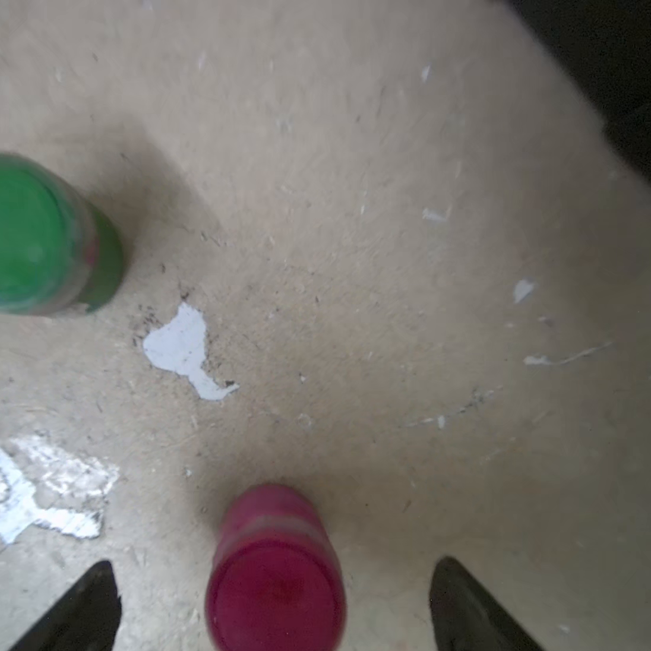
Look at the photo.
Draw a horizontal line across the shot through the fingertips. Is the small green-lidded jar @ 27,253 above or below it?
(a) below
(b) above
(b) above
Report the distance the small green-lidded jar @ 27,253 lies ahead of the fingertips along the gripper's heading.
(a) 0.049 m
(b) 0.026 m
(b) 0.026 m
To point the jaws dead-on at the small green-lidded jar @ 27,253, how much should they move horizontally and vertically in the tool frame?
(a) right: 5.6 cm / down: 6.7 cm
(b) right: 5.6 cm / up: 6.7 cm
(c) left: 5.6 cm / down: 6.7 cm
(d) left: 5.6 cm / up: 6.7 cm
(d) left: 5.6 cm / up: 6.7 cm
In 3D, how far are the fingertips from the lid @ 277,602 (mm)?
7 mm
